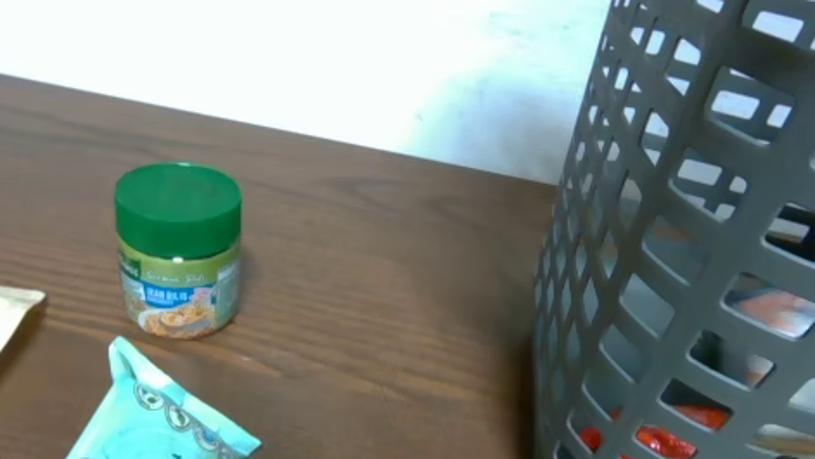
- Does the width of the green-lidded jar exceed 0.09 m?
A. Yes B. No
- B
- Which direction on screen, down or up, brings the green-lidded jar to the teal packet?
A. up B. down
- B
